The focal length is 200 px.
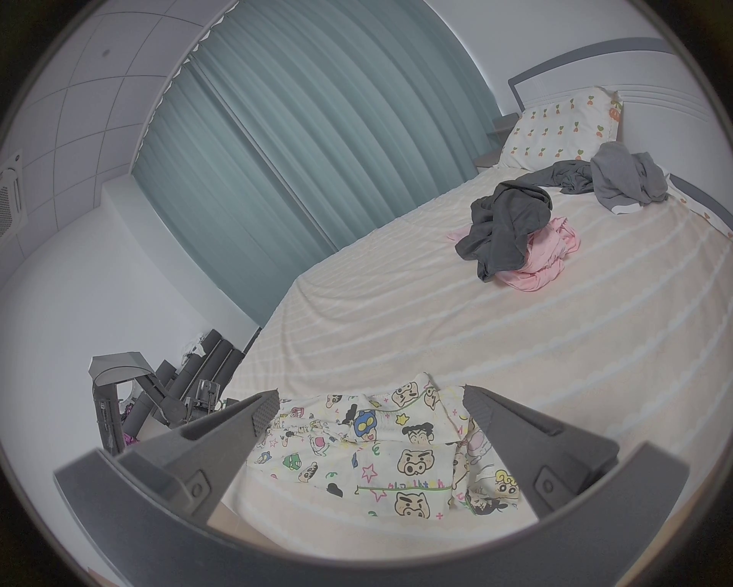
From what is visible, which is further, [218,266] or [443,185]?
[218,266]

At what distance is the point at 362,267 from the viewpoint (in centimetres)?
91.7

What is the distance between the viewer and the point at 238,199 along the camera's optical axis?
151.0 cm

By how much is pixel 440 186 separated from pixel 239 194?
171.2 centimetres

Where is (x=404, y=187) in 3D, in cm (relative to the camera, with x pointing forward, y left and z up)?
(136.9, -29.2, 79.7)

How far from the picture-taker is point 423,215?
0.973 meters

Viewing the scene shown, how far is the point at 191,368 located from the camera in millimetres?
1580

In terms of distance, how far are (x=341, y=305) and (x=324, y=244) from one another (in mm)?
1128

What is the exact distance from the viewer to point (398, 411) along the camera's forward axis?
0.302 meters

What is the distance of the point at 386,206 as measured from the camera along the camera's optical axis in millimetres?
1470

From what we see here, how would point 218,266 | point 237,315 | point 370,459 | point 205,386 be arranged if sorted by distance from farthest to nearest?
point 237,315 → point 218,266 → point 205,386 → point 370,459

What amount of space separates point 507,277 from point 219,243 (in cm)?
242.6

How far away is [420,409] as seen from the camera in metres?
0.282

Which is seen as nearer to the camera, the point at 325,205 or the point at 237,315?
the point at 325,205

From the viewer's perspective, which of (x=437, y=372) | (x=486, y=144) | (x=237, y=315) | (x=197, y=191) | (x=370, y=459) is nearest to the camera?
(x=370, y=459)

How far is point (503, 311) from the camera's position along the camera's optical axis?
1.083 ft

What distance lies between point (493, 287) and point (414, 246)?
0.427m

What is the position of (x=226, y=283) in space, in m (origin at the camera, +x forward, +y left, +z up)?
(2.130, 1.728, 0.125)

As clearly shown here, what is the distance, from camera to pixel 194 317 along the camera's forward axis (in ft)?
6.009

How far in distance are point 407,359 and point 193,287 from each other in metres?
2.612

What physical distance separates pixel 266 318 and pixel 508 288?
8.602ft

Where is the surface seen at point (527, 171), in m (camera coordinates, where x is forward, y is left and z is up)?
(0.632, -0.715, 0.541)

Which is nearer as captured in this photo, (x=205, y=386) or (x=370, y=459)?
(x=370, y=459)
